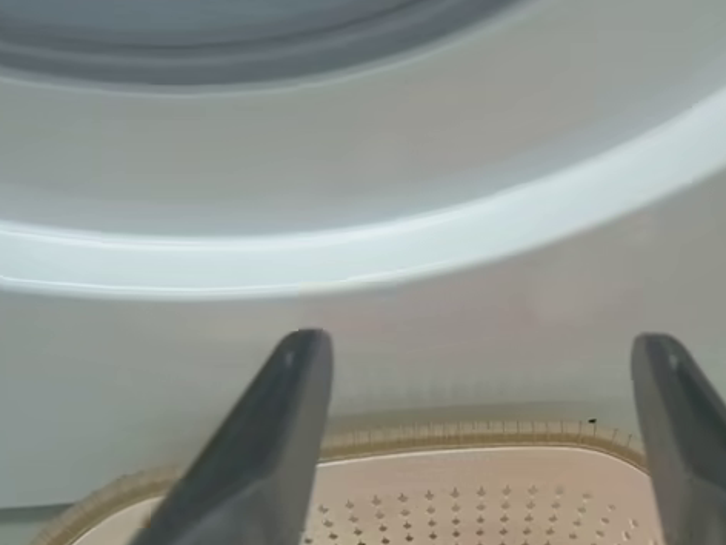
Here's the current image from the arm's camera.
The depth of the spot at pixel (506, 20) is 23.7 centimeters.
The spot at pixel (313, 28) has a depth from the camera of 25.7 centimeters.
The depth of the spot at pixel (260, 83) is 26.1 centimeters.
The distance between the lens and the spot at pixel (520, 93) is 25.2 centimeters.
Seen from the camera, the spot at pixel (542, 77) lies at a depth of 24.7 centimeters.
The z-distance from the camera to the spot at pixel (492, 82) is 25.1 centimeters.
